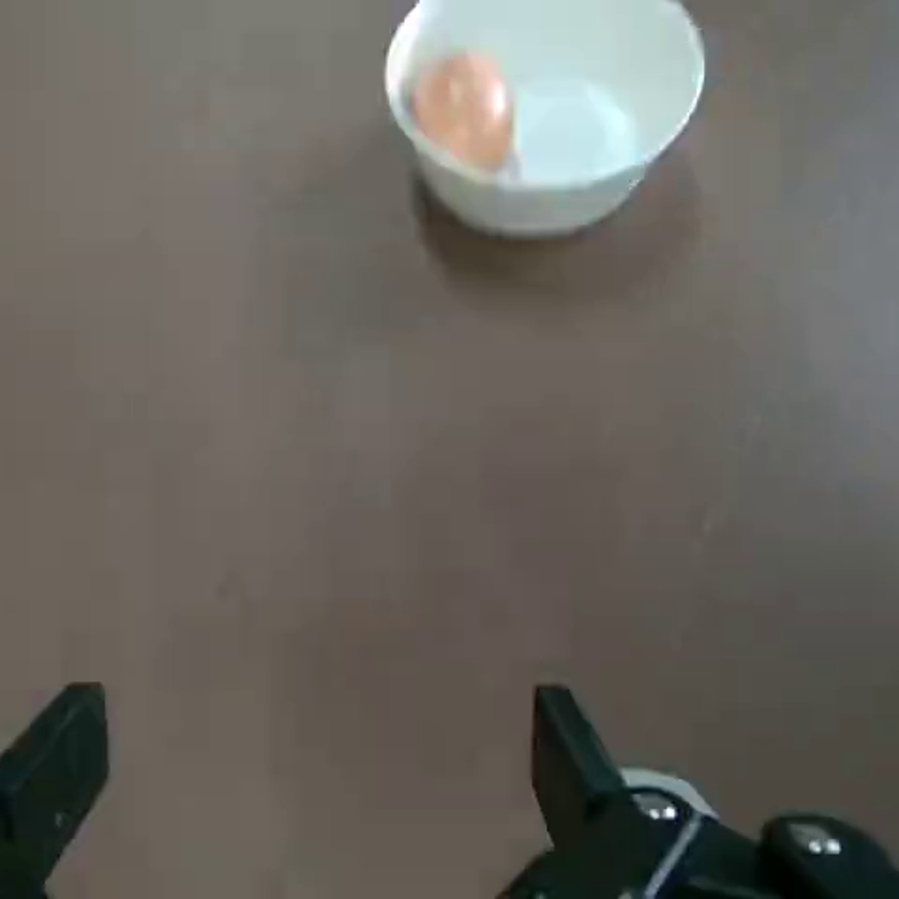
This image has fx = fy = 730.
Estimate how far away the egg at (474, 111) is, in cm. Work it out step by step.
True span ≈ 4.4 cm
Edges: (411, 111), (512, 111)
Span in the image = 512 − 411 = 101 px
Depth = focal length × true span ÷ span in the image = 730 × 4.4 ÷ 101 = 31.8 cm
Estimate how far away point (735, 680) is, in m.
0.245
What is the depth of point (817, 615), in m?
0.250
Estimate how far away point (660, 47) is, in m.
0.300
